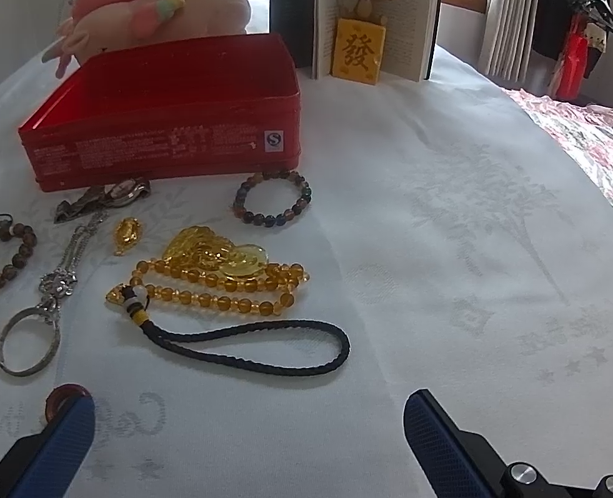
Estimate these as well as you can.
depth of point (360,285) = 23.6 cm
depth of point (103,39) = 42.0 cm
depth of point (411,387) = 18.8 cm
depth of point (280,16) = 45.2 cm
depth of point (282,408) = 17.6 cm
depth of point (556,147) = 43.2 cm
